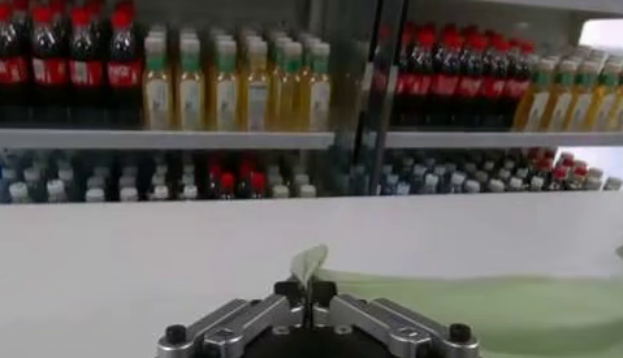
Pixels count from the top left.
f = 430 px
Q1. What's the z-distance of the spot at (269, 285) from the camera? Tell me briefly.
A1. 378 mm from the camera.

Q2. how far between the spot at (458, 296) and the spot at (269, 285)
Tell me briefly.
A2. I get 168 mm.

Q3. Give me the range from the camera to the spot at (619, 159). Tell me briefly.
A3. Somewhere near 2204 mm.

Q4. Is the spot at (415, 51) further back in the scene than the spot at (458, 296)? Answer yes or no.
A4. yes

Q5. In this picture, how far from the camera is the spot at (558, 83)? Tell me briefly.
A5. The spot at (558, 83) sits about 1205 mm away.

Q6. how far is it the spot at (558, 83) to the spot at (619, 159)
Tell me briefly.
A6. Just about 1312 mm.

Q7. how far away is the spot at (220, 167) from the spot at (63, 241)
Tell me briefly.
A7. roughly 654 mm

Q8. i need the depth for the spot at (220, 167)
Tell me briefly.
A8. Roughly 1039 mm from the viewpoint.

